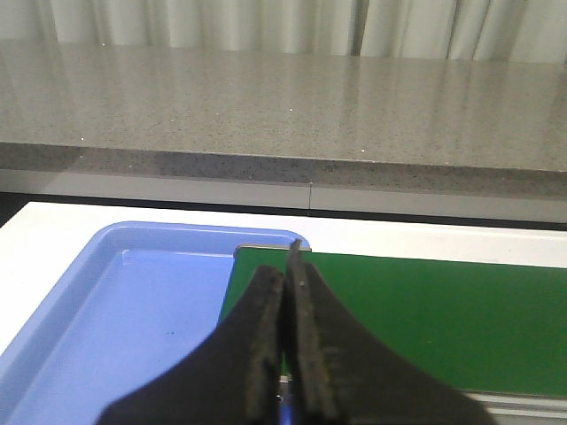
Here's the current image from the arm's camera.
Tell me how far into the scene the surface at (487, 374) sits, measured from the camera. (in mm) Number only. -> 327
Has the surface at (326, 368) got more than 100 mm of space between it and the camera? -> nope
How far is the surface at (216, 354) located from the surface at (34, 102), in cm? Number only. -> 79.4
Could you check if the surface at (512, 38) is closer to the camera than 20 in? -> nope
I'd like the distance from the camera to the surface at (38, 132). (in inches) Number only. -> 24.6
